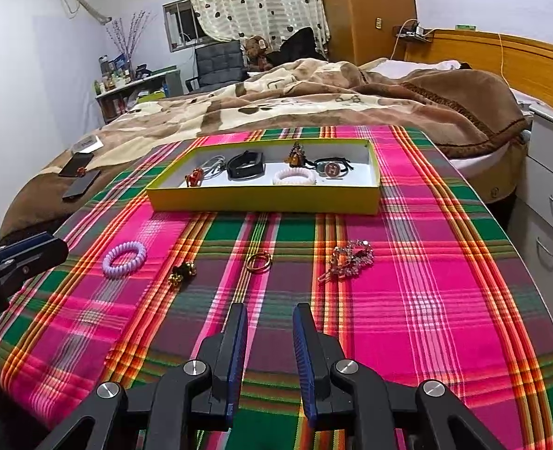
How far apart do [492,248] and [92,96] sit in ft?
9.36

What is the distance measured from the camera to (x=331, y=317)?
0.634 feet

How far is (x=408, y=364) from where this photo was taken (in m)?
0.15

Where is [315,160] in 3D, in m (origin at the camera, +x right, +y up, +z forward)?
(0.058, 0.095, 0.417)

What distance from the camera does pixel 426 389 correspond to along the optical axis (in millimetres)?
63

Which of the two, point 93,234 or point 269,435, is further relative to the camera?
point 93,234

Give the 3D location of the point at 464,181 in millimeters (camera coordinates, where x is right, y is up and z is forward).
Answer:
(257, 62, 329)

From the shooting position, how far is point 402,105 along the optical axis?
2.996 feet

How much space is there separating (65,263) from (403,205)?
0.41 meters

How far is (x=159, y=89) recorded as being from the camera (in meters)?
2.27

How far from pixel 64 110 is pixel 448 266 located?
248.2 centimetres

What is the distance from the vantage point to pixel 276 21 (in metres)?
2.27

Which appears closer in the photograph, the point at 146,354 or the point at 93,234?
the point at 146,354

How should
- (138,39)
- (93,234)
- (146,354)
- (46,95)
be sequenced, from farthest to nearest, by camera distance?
(138,39) → (46,95) → (93,234) → (146,354)

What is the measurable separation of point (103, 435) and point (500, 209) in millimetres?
1061

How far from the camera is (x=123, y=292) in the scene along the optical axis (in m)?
0.24

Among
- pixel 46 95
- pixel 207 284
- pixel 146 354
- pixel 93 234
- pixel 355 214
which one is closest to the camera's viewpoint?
pixel 146 354

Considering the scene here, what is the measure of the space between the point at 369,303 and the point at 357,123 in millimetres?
677

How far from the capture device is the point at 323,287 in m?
0.22

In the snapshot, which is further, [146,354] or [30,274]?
[146,354]

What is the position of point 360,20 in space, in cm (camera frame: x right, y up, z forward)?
(62.5, 150.8, 164.4)

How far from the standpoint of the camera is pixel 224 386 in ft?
0.23

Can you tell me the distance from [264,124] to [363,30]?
1579mm
